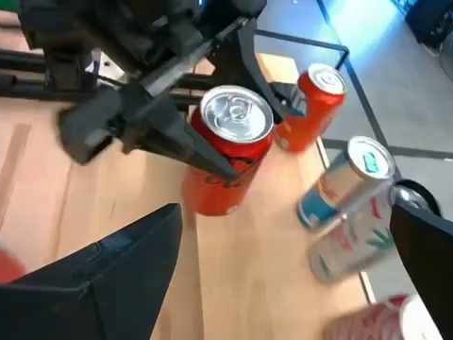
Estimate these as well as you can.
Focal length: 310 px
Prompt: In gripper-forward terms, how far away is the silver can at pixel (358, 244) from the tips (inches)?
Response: 5.8in

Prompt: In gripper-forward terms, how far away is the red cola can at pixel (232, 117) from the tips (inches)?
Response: 5.0in

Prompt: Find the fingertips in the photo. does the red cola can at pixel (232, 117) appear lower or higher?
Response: higher

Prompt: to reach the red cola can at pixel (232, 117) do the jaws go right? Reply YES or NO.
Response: NO

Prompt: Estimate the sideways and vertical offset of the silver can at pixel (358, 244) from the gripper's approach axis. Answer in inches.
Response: 3.0in to the right, then 4.4in down

